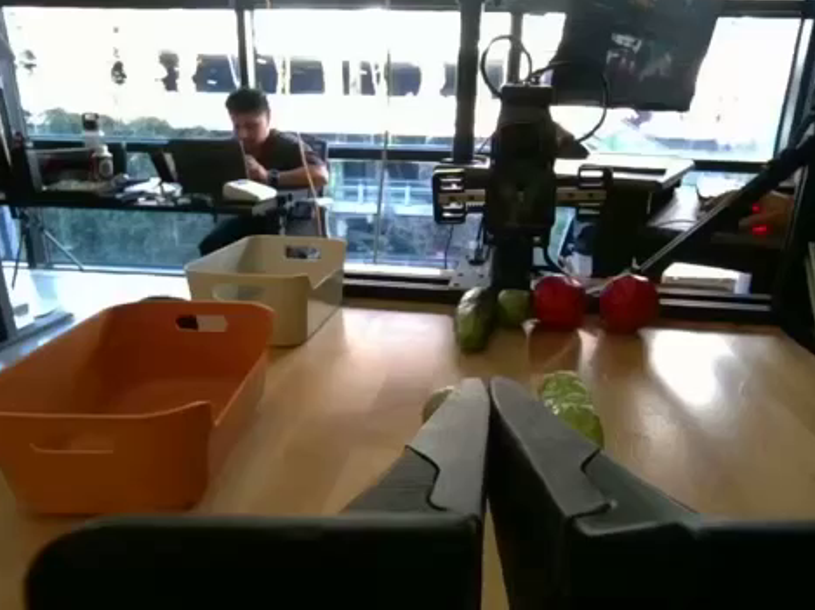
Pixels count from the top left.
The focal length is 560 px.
fingertips to the orange basket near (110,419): left: 19 centimetres / down: 11 centimetres / forward: 17 centimetres
